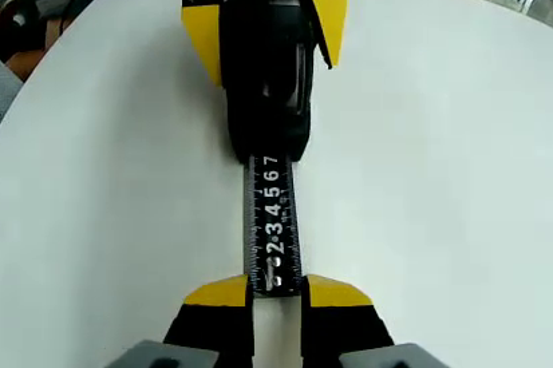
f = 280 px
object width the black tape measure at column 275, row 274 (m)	0.023
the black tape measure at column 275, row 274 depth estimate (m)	0.116
